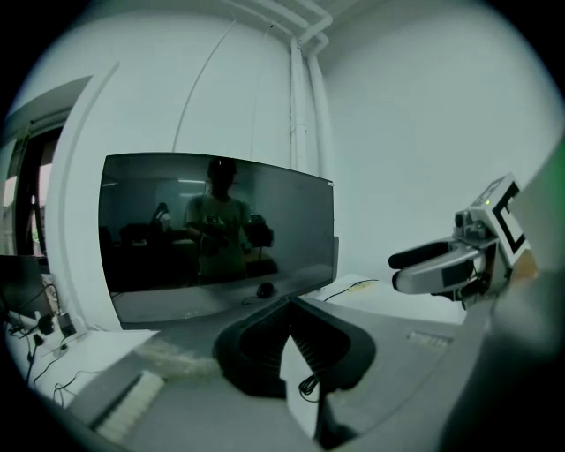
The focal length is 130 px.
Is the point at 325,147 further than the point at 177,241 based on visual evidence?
Yes

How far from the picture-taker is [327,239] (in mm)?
420

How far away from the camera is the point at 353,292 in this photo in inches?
21.15

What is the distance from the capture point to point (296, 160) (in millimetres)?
557

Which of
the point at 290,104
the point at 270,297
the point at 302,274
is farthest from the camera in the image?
the point at 290,104

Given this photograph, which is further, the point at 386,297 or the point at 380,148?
the point at 380,148

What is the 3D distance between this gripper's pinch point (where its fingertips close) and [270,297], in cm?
24.5

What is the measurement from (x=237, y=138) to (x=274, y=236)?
1.479ft

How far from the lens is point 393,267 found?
17.4 centimetres

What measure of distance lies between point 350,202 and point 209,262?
81.9 cm

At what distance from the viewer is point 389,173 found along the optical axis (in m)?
0.583

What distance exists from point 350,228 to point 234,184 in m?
0.750

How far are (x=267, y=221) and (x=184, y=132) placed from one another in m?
0.466

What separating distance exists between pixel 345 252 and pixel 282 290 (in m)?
0.629

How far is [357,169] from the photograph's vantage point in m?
0.735

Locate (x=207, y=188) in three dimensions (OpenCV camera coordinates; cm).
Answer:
(-15.2, -7.9, 23.4)

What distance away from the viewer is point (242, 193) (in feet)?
0.889

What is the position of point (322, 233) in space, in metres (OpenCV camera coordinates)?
(0.115, 0.015, 0.405)

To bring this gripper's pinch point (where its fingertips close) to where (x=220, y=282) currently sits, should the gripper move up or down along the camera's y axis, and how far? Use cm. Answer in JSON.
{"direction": "down", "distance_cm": 6.1}

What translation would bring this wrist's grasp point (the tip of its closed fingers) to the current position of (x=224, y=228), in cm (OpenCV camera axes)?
(-13.1, -5.4, 14.5)

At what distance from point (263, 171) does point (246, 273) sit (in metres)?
0.235

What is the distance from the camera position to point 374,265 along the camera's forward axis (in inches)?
26.42

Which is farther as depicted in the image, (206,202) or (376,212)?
(376,212)

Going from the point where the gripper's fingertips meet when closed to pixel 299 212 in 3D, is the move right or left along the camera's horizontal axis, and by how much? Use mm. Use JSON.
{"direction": "right", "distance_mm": 29}

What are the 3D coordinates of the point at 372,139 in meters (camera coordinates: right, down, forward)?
(0.519, -0.534, 0.631)

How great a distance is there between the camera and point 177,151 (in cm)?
34.8

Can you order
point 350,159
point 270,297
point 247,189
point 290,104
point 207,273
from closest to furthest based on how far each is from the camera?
1. point 207,273
2. point 247,189
3. point 270,297
4. point 290,104
5. point 350,159
